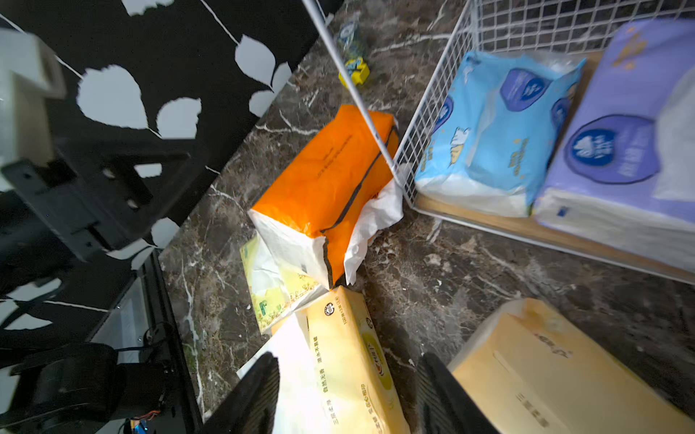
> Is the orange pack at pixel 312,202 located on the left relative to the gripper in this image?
Yes
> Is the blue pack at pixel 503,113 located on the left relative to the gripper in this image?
No
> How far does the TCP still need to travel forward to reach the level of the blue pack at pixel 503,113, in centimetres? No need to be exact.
17 cm
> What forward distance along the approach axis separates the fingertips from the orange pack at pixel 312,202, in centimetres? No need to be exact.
14 cm
